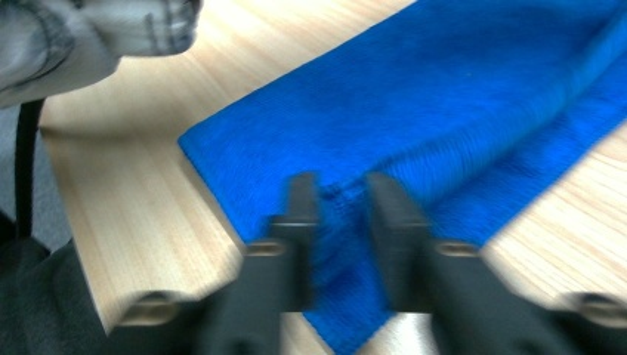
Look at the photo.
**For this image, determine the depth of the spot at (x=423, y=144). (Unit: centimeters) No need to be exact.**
Depth: 15 centimeters.

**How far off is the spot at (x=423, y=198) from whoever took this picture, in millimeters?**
The camera is 123 millimeters from the spot at (x=423, y=198).

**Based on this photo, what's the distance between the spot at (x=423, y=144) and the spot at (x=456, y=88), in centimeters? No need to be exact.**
That's roughly 5 centimeters.

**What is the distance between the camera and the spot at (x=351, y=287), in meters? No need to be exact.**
The depth is 0.11 meters.

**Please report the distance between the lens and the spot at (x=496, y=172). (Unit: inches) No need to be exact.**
Its depth is about 6 inches.

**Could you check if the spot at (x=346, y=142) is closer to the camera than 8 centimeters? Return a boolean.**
false

